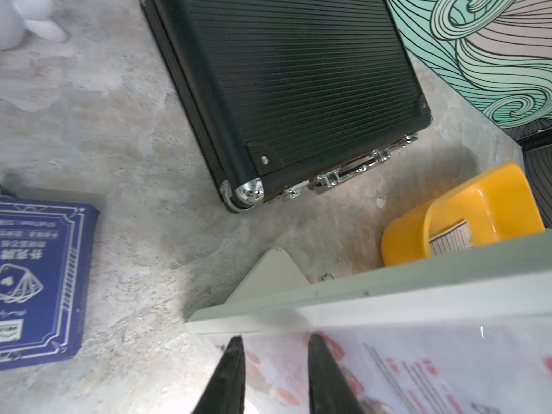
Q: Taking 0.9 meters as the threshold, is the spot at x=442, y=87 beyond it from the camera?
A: no
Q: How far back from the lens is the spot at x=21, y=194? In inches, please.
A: Looks like 6.3 inches.
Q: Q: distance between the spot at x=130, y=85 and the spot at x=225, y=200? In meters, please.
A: It comes to 0.125 meters.
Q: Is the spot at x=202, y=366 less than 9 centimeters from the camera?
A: no
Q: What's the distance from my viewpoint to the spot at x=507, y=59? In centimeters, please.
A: It's about 49.1 centimeters away.
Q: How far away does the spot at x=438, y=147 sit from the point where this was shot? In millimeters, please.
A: It's about 430 millimeters away.
